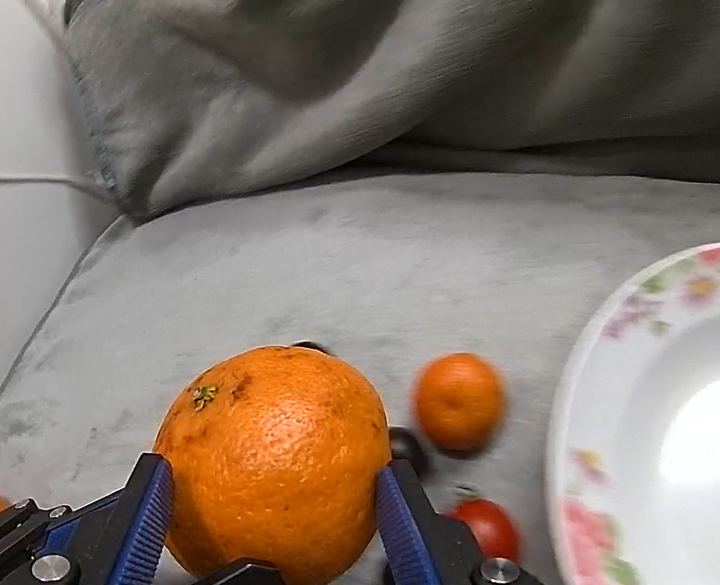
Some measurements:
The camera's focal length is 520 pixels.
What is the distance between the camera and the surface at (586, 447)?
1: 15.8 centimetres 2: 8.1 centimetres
1

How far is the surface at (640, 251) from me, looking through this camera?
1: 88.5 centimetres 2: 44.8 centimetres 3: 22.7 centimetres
3

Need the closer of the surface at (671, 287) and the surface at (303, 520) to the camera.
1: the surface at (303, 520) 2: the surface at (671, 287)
1

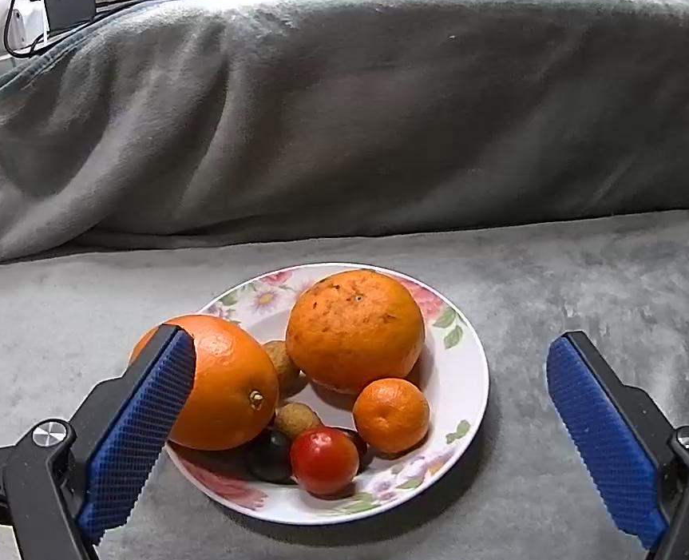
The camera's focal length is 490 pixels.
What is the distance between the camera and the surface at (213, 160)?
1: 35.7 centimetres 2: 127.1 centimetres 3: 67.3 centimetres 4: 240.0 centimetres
1

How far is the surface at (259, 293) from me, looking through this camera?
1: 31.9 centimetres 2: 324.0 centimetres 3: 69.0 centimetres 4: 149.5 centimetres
1

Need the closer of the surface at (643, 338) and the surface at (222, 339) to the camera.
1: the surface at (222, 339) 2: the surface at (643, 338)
1

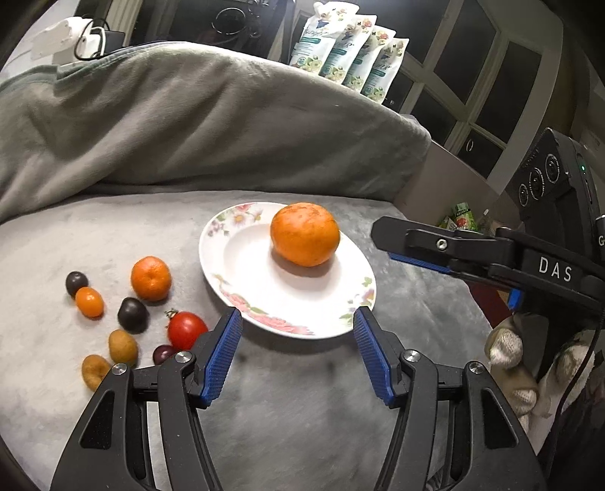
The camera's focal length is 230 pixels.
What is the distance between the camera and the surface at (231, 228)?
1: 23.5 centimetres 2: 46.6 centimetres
1

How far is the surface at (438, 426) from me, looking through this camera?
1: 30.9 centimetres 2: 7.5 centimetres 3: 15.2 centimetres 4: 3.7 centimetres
3

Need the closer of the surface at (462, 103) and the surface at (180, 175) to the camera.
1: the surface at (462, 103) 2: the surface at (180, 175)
2

